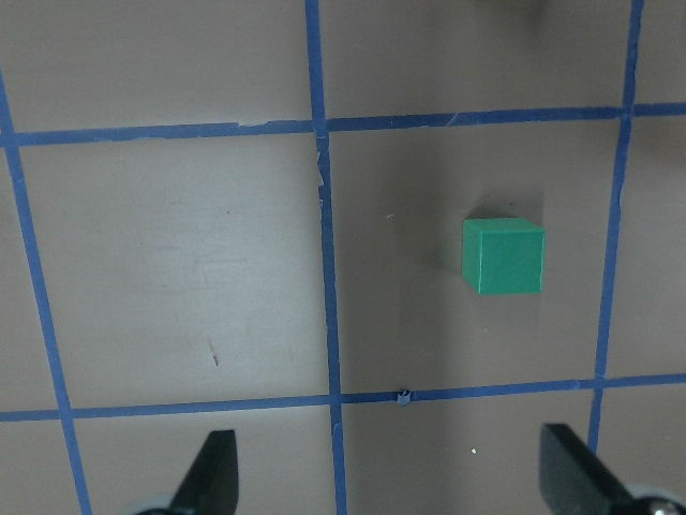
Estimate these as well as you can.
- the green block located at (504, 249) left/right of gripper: Right
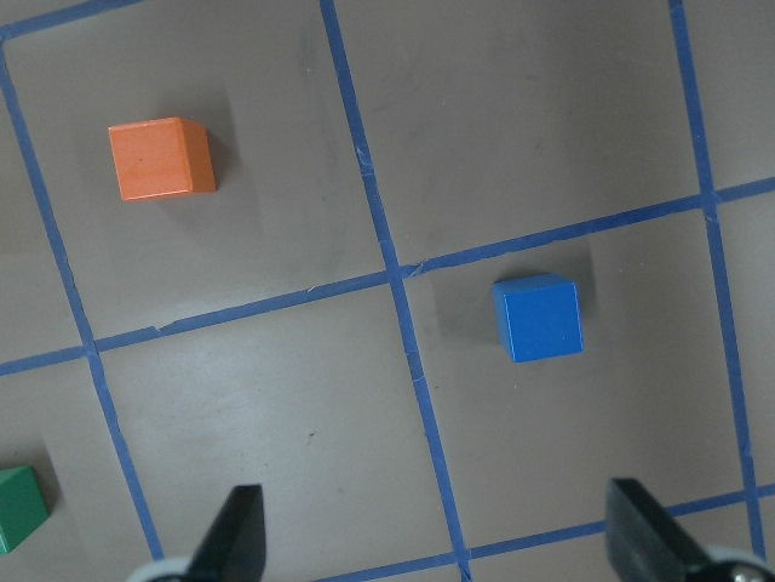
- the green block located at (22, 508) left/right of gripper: Left
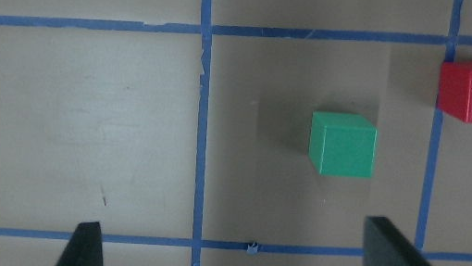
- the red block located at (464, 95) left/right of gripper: Right
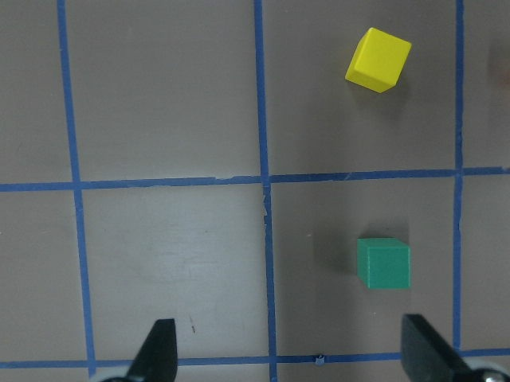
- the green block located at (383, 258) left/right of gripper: Right
